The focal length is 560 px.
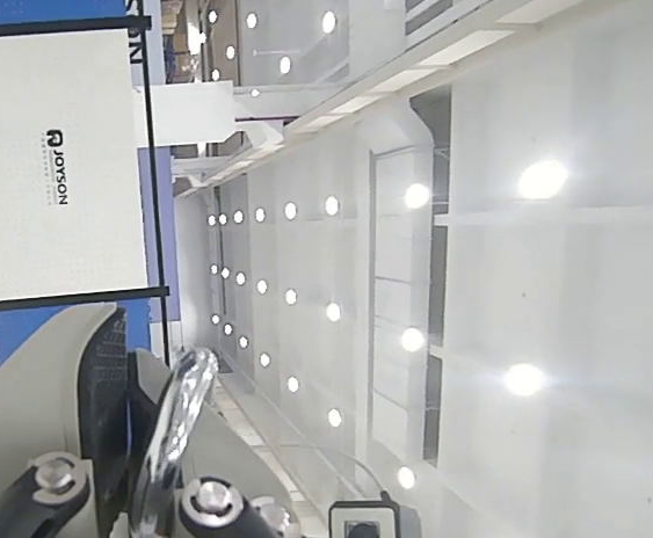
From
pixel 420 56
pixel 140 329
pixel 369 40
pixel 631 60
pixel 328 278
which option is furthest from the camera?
pixel 328 278

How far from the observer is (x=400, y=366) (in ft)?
33.793

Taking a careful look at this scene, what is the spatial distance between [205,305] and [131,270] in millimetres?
9337

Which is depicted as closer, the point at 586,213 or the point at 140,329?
the point at 140,329

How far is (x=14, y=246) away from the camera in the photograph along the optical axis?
2.831m

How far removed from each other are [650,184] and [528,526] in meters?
4.623

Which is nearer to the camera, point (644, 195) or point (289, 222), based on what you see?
point (644, 195)

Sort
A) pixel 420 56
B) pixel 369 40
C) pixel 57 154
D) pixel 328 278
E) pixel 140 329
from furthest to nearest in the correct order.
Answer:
pixel 328 278 > pixel 369 40 > pixel 420 56 > pixel 140 329 > pixel 57 154

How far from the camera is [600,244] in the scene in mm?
7958

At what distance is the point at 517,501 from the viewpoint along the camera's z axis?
8528mm

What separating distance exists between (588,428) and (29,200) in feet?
24.512

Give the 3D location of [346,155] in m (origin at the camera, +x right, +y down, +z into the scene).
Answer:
(0.302, -2.040, 11.187)

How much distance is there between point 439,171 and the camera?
32.806 feet

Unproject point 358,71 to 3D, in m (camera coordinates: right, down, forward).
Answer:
(0.453, -3.180, 10.158)

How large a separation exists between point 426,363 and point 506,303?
1.659 m

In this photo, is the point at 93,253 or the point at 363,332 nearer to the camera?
the point at 93,253

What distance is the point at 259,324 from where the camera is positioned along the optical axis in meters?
12.506

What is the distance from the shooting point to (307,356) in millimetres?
11709

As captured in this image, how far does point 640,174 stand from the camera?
24.653ft

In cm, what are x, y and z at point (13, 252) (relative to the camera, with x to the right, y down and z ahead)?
(-170.7, -13.7, 283.6)

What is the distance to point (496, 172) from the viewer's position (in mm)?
9114

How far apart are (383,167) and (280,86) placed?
2.535 m

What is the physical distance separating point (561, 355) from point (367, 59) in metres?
5.380
